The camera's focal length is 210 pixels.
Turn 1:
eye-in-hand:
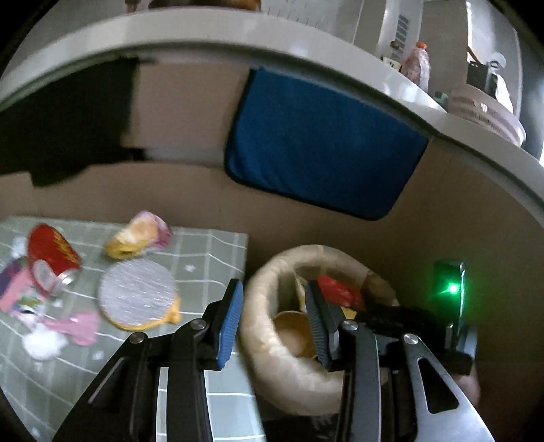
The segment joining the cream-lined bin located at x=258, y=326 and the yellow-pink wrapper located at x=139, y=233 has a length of 0.215 metres.
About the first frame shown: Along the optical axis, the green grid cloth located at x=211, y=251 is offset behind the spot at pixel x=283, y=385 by 0.136 metres.
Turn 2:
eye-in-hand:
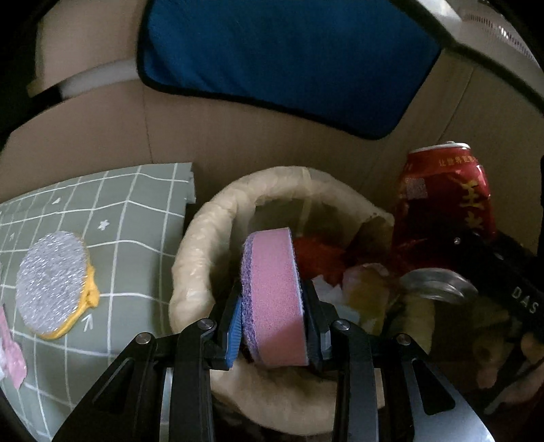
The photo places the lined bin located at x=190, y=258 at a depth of 0.129 metres.
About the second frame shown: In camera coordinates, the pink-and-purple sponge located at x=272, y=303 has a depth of 0.090 metres.
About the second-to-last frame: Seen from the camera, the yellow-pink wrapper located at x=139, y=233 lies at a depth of 0.266 metres.
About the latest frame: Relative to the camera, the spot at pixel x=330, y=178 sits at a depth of 0.221 metres.
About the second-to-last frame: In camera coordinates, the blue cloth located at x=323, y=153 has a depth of 0.308 metres.
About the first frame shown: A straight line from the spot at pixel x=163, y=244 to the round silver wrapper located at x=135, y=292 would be 0.102 metres long.
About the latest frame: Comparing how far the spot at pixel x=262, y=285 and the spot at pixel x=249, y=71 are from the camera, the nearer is the spot at pixel x=262, y=285.
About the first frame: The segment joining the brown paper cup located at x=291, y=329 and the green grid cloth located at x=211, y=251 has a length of 0.166 metres.
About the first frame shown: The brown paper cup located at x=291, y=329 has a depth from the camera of 0.238 metres.
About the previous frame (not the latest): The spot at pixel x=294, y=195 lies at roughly 0.346 metres from the camera.
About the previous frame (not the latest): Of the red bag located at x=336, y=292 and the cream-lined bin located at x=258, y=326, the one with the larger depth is the red bag.
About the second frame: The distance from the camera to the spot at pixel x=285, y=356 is 0.086 metres.
